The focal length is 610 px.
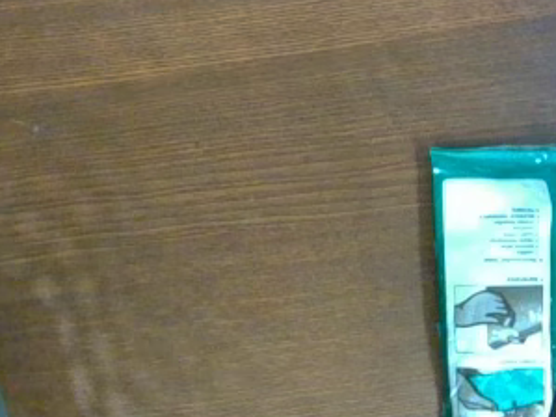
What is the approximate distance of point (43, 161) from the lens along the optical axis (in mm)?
383

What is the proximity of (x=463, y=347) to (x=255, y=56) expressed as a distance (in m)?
0.215

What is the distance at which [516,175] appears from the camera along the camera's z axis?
1.178 feet

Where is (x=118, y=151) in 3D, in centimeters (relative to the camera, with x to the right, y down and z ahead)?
(-10.2, -3.6, 38.2)

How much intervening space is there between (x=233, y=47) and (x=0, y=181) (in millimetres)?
173

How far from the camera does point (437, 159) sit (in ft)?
1.211

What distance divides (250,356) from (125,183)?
5.27 inches

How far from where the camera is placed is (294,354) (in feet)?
1.229

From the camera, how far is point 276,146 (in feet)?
1.241

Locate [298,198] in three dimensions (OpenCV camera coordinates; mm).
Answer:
(12, -6, 377)

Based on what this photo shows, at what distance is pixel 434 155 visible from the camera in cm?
37.1

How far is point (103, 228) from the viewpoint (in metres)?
0.381

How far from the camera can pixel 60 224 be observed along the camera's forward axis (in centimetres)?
38.2

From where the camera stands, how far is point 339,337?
14.73 inches

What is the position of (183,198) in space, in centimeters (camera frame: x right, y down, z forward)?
(-6.0, -0.7, 38.0)

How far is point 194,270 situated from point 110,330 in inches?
2.58

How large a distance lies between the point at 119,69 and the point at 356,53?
0.494 ft

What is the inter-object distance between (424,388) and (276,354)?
0.092 metres
